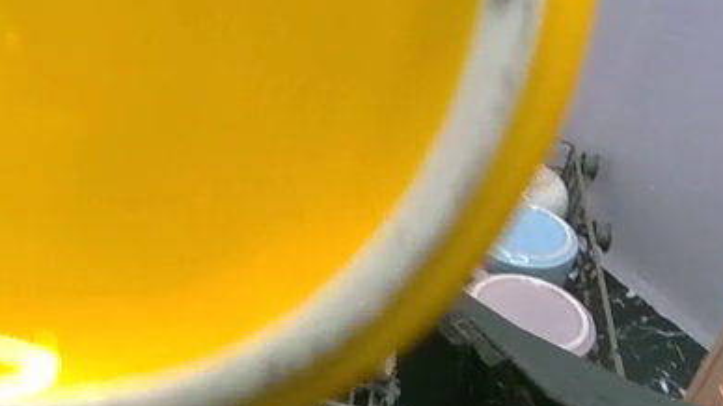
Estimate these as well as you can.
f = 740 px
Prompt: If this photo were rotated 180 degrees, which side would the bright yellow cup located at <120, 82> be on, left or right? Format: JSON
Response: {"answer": "right"}

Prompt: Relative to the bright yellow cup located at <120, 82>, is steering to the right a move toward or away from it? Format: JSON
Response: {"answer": "away from"}

